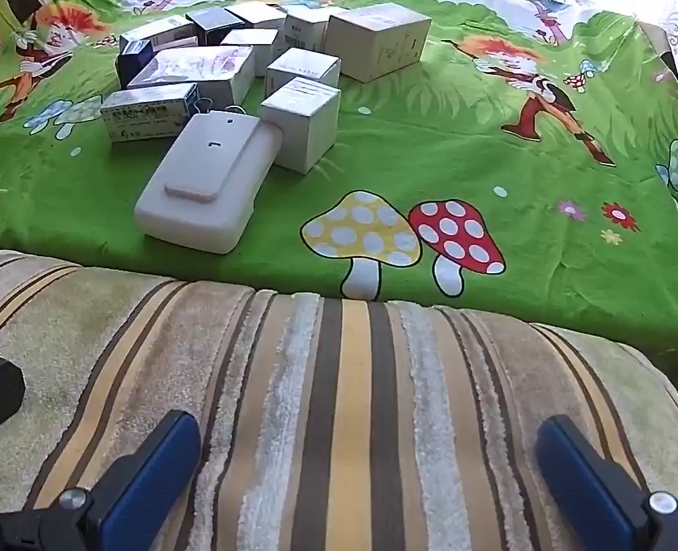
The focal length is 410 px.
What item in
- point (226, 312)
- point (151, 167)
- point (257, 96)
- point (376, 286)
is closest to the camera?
point (226, 312)

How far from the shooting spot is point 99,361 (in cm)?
12.1

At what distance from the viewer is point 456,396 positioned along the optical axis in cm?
11.8

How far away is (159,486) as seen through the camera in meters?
0.08

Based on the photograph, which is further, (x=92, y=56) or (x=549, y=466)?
(x=92, y=56)

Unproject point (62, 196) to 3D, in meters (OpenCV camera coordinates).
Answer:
(-0.194, -0.057, 0.230)

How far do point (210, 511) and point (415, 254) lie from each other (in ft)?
0.55

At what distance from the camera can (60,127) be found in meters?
0.27

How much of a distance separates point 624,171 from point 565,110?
96 millimetres

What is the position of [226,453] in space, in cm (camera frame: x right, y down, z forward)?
(-3.2, 4.9, 10.2)

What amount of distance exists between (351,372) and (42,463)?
0.10 meters

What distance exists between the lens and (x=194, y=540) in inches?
3.11

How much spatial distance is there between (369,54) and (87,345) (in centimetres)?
29.0

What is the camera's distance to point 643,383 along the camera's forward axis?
0.425 ft

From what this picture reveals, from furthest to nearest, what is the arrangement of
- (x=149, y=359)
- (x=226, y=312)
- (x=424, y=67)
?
(x=424, y=67), (x=226, y=312), (x=149, y=359)

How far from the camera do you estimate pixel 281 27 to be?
337 millimetres

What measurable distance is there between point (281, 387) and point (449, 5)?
59.2 centimetres

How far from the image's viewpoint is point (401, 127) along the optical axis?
0.933 ft

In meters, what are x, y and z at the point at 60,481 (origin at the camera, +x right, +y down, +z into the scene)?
(-0.082, 0.057, 0.085)

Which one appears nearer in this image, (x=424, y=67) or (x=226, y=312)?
(x=226, y=312)

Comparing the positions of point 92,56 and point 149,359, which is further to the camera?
point 92,56

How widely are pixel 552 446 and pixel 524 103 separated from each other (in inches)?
13.25

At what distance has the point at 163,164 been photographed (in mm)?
209
